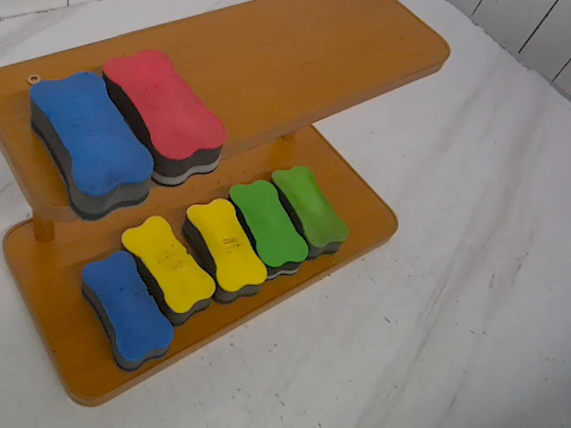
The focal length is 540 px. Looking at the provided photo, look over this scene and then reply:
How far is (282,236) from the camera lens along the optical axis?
15.73 inches

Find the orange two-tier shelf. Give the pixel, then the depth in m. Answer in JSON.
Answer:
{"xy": [303, 52], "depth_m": 0.339}

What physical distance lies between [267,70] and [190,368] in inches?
7.18

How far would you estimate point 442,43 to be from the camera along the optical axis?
0.393m

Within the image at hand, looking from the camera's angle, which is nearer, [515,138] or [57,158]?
[57,158]

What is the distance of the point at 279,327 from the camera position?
39.4 centimetres

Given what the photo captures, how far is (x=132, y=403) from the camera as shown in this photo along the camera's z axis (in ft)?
1.067

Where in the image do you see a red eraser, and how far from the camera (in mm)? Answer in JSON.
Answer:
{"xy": [166, 103], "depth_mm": 250}

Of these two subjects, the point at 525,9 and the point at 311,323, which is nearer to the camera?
the point at 311,323

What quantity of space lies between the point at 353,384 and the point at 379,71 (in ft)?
0.630

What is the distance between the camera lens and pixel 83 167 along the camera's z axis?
21.3 centimetres

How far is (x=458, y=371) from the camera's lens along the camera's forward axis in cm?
42.6

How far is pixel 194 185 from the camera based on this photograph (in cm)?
42.8

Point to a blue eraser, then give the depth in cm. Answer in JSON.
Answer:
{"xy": [91, 132], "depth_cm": 22.5}

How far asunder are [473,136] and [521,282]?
0.158 meters

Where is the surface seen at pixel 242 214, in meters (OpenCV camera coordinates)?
(-0.034, 0.001, 0.399)

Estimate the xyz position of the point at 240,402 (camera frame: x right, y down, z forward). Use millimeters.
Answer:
(-31, 113, 352)

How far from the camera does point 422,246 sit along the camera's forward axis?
0.485 meters

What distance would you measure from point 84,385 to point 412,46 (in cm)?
28.8

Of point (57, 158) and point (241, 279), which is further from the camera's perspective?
point (241, 279)
